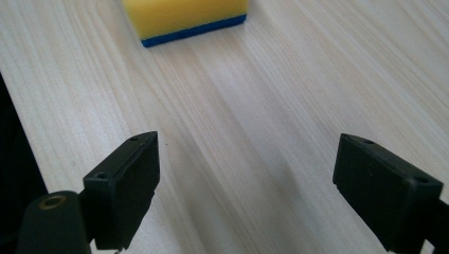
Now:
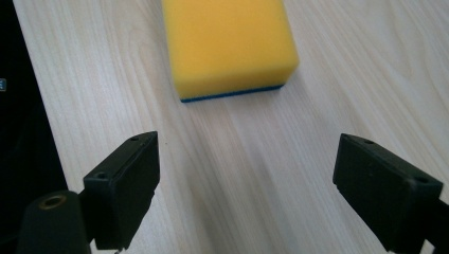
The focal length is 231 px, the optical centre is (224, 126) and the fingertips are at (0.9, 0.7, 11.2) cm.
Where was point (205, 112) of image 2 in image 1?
[174, 60]
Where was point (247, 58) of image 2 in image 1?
out of view
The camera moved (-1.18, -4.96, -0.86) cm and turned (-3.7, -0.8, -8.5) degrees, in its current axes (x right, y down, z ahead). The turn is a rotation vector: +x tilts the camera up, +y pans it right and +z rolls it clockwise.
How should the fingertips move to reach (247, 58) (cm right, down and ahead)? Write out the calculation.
Same point in image 1: out of view, so can't triangulate
Depth ≈ 12.4 cm
Right of the camera = (x − centre x) × depth / focal length = (247 − 224) × 12.4 / 231 = 1.2 cm
Down from the camera = (y − centre y) × depth / focal length = (58 − 126) × 12.4 / 231 = -3.7 cm
From the fingertips = (right, down, depth) − fingertips = (1.2, -3.7, 12.4) − (0.9, 0.7, 11.2) = (0.3, -4.4, 1.2) cm
Would closing now pinch that exact spot? no
